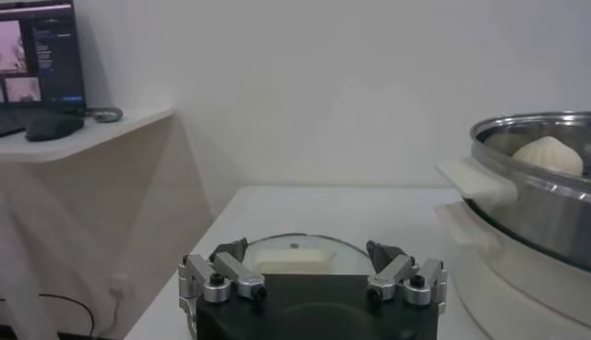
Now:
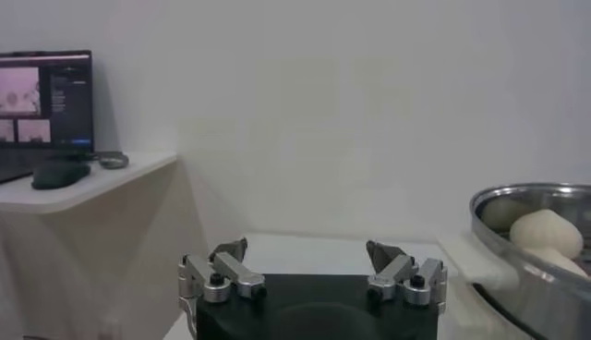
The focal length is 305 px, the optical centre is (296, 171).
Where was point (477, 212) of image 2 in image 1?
[479, 138]
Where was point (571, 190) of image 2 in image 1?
[573, 118]
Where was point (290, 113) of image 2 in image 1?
[286, 59]
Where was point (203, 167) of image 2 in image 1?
[200, 121]
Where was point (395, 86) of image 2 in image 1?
[395, 26]
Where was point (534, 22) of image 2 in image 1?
out of view
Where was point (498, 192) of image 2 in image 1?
[500, 122]
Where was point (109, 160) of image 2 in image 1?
[102, 113]
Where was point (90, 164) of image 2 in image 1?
[84, 119]
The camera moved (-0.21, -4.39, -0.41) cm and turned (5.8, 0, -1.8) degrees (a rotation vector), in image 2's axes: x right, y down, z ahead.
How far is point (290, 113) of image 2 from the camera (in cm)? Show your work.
Match in image 1: (286, 59)
Lens distortion: small
Corrected for the turn = (286, 59) rotated by (-5.8, 0, 1.8) degrees = (289, 93)
Shift in y = 93 - 113 = -20 px
Pixels from centre = 93 - 171 = -78 px
Depth = (focal length * move down - pixels from centre * move ahead) / shift = (305 * (-4.39) - (-78) * (-0.41)) / (-20) = (-1338.95 - 31.98) / (-20) = -1370.93 / (-20) = 68.5 cm
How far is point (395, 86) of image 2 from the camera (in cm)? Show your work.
Match in image 1: (395, 26)
Lens distortion: small
Corrected for the turn = (395, 26) rotated by (-5.8, 0, 1.8) degrees = (395, 65)
Shift in y = 65 - 86 = -21 px
Pixels from centre = 65 - 171 = -106 px
Depth = (focal length * move down - pixels from centre * move ahead) / shift = (305 * (-4.39) - (-106) * (-0.41)) / (-21) = (-1338.95 - 43.46) / (-21) = -1382.41 / (-21) = 65.8 cm
